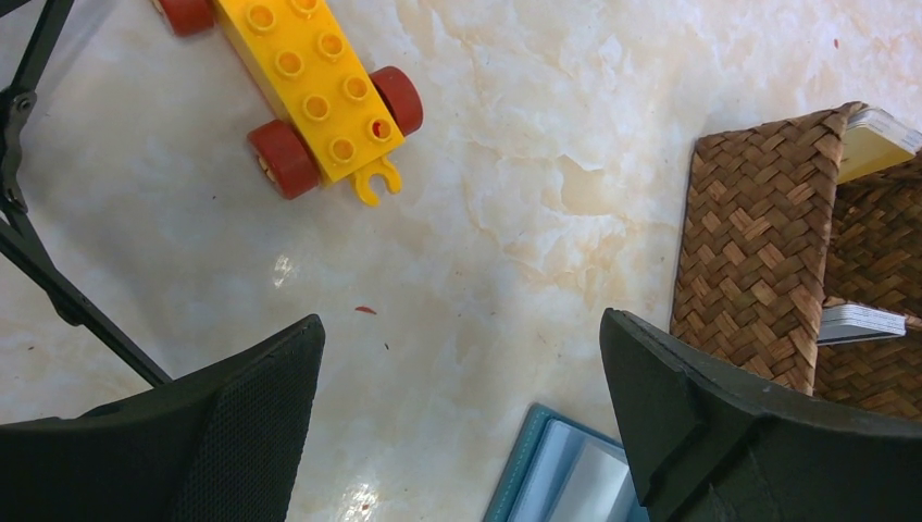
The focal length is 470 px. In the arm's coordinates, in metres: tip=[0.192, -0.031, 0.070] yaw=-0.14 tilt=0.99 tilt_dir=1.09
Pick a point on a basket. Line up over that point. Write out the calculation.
Basket: at (795, 247)
Spot straight below the gripper: (404, 309)
Offset right in the picture ≈ 0.167 m
Offset up in the picture ≈ 0.030 m
Picture right, in the arm's axes = (cos(yaw), sin(yaw)) = (cos(-0.14), sin(-0.14)) = (0.990, -0.140)
Picture up, in the arm's axes = (-sin(yaw), cos(yaw)) = (0.140, 0.990)
Move = offset right × picture right + offset up × picture up = 0.167 × (0.990, -0.140) + 0.030 × (0.140, 0.990) = (0.170, 0.006) m
New position = tip + move = (0.192, -0.031) + (0.170, 0.006) = (0.362, -0.025) m
Distance to move = √(0.170² + 0.006²) = 0.170 m
Lined up already (within 0.02 m)? 0.170 ≥ 0.02, so no
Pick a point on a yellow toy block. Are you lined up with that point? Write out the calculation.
Yellow toy block: at (286, 37)
Spot straight below the gripper: (404, 309)
Offset right in the picture ≈ -0.053 m
Offset up in the picture ≈ 0.095 m
Picture right, in the arm's axes = (cos(yaw), sin(yaw)) = (cos(-0.14), sin(-0.14)) = (0.990, -0.140)
Picture up, in the arm's axes = (-sin(yaw), cos(yaw)) = (0.140, 0.990)
Move = offset right × picture right + offset up × picture up = -0.053 × (0.990, -0.140) + 0.095 × (0.140, 0.990) = (-0.039, 0.101) m
New position = tip + move = (0.192, -0.031) + (-0.039, 0.101) = (0.153, 0.070) m
Distance to move = √((-0.039)² + 0.101²) = 0.108 m
Lined up (within 0.02 m)? 0.108 ≥ 0.02, so no
